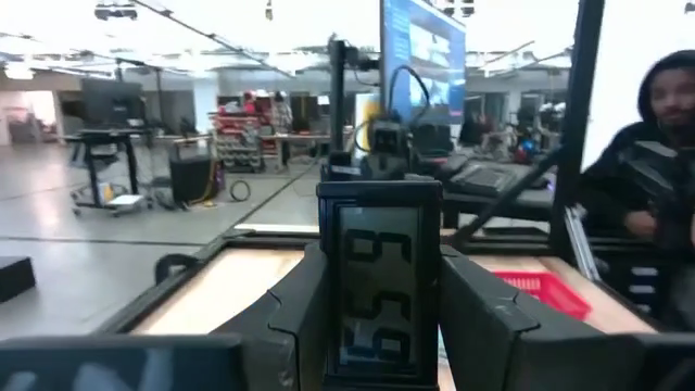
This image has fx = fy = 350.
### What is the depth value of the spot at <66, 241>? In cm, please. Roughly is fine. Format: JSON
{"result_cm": 303}

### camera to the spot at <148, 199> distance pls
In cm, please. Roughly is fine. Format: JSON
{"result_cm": 405}

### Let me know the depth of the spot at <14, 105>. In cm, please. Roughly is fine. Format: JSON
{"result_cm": 446}

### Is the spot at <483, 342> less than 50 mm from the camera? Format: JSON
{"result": false}

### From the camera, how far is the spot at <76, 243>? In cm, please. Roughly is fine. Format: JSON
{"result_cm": 298}

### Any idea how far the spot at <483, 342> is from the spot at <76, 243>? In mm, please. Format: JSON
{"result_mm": 3779}

